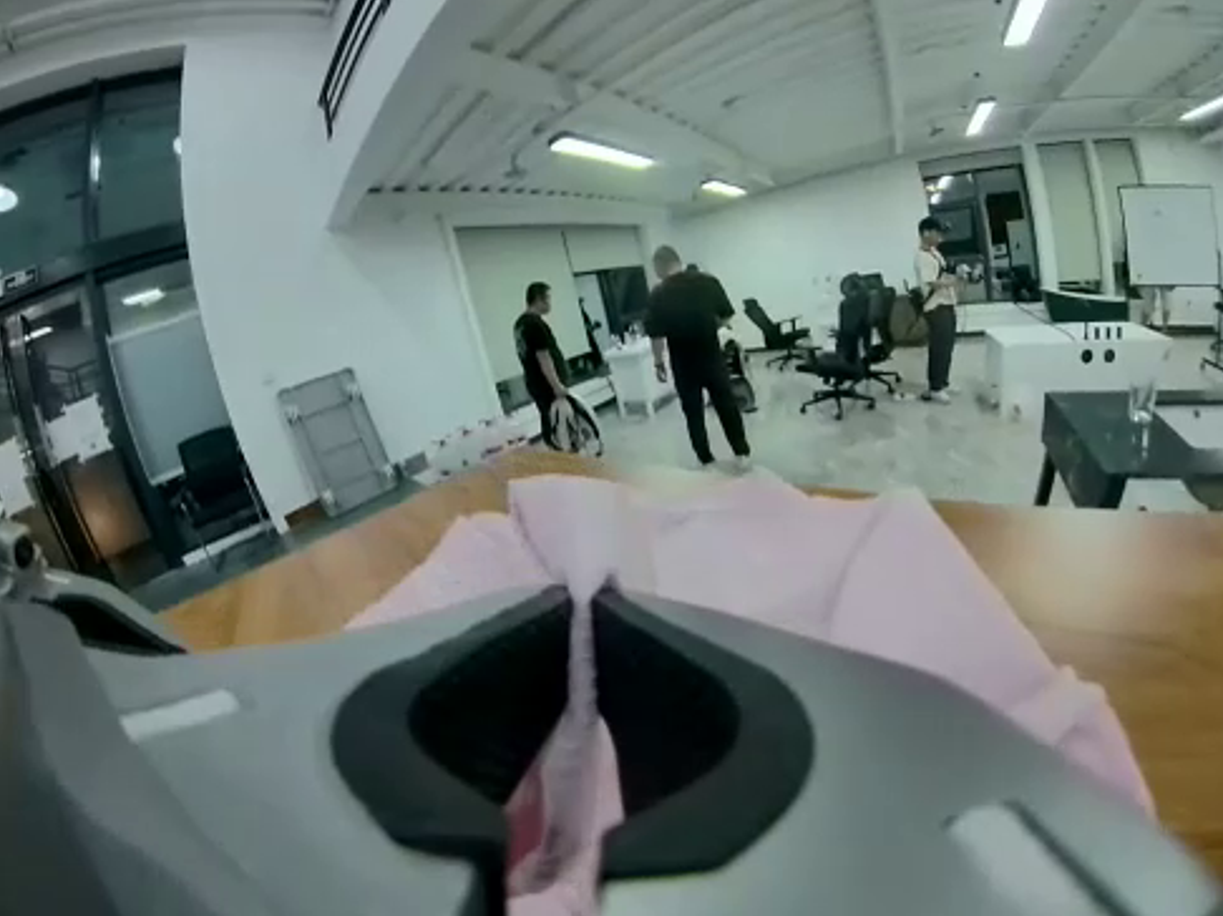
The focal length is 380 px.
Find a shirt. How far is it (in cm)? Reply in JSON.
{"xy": [690, 305], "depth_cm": 235.7}
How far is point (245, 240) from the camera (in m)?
2.32
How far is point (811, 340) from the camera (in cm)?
475.9
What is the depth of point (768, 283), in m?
5.35
